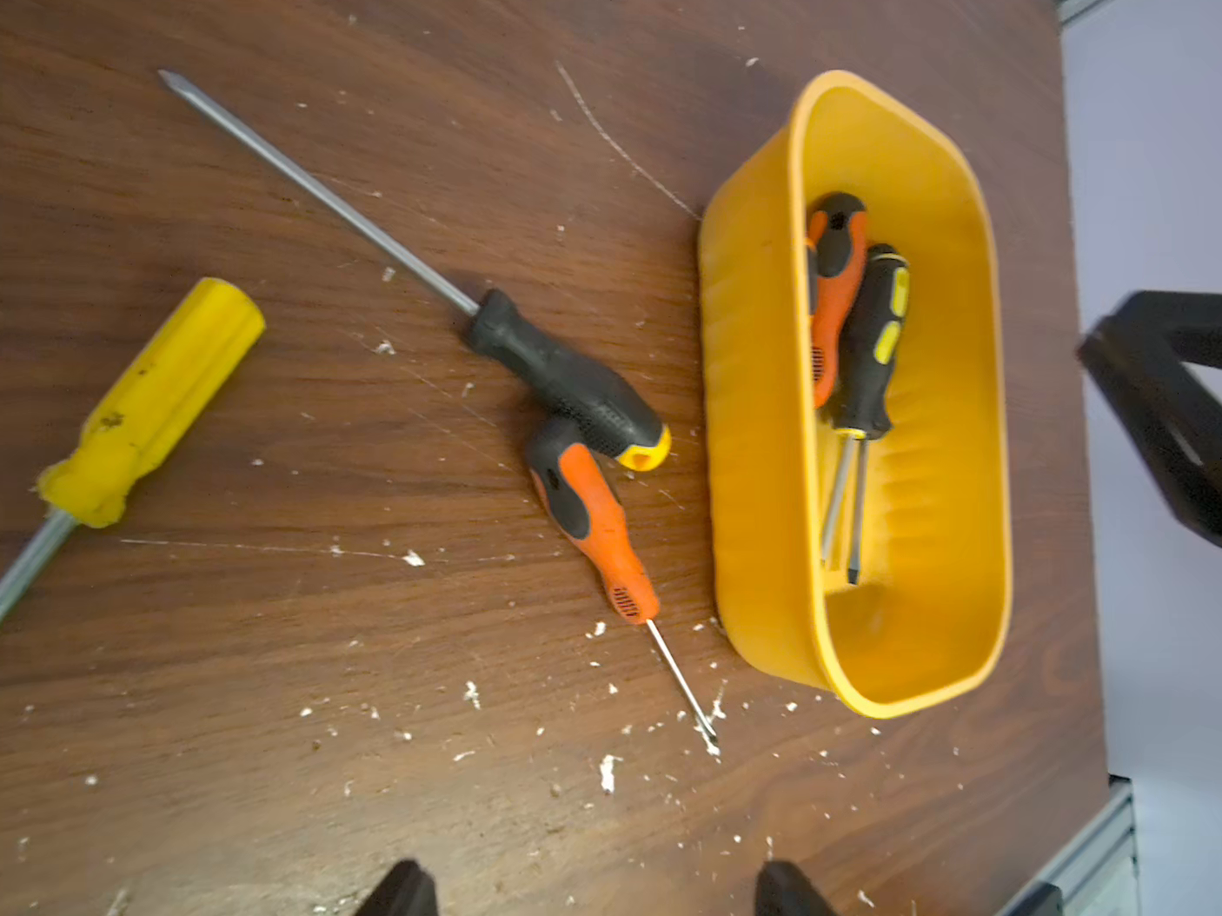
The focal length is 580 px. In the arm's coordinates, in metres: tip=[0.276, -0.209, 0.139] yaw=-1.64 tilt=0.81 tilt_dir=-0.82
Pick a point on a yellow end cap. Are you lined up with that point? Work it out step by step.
Yellow end cap: pixel (647, 455)
Going straight down, the gripper lands at: (377, 731)
Gap right in the picture ≈ 0.094 m
Gap up in the picture ≈ 0.093 m
Picture right, in the arm's axes = (cos(yaw), sin(yaw)) = (cos(-1.64), sin(-1.64)) = (-0.069, -0.998)
Picture up, in the arm's axes = (-sin(yaw), cos(yaw)) = (0.998, -0.069)
Move = gap right × picture right + gap up × picture up = 0.094 × (-0.069, -0.998) + 0.093 × (0.998, -0.069) = (0.086, -0.100) m
Target = tip + move = (0.276, -0.209) + (0.086, -0.100) = (0.362, -0.309) m
Length of the move = √(0.086² + (-0.100)²) = 0.132 m
Lined up (within 0.02 m)? 0.132 ≥ 0.02, so no
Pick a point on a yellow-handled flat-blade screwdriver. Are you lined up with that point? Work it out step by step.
Yellow-handled flat-blade screwdriver: pixel (149, 407)
Going straight down, the gripper lands at: (377, 731)
Gap right in the picture ≈ -0.064 m
Gap up in the picture ≈ 0.087 m
Picture right, in the arm's axes = (cos(yaw), sin(yaw)) = (cos(-1.64), sin(-1.64)) = (-0.069, -0.998)
Picture up, in the arm's axes = (-sin(yaw), cos(yaw)) = (0.998, -0.069)
Move = gap right × picture right + gap up × picture up = -0.064 × (-0.069, -0.998) + 0.087 × (0.998, -0.069) = (0.091, 0.058) m
Target = tip + move = (0.276, -0.209) + (0.091, 0.058) = (0.367, -0.151) m
Length of the move = √(0.091² + 0.058²) = 0.108 m
Lined up (within 0.02 m)? 0.108 ≥ 0.02, so no
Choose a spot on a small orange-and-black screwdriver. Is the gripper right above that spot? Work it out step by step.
Small orange-and-black screwdriver: pixel (594, 514)
Going straight down, the gripper lands at: (377, 731)
Gap right in the picture ≈ 0.069 m
Gap up in the picture ≈ 0.069 m
Picture right, in the arm's axes = (cos(yaw), sin(yaw)) = (cos(-1.64), sin(-1.64)) = (-0.069, -0.998)
Picture up, in the arm's axes = (-sin(yaw), cos(yaw)) = (0.998, -0.069)
Move = gap right × picture right + gap up × picture up = 0.069 × (-0.069, -0.998) + 0.069 × (0.998, -0.069) = (0.064, -0.074) m
Target = tip + move = (0.276, -0.209) + (0.064, -0.074) = (0.340, -0.283) m
Length of the move = √(0.064² + (-0.074)²) = 0.098 m
Lined up (within 0.02 m)? 0.098 ≥ 0.02, so no
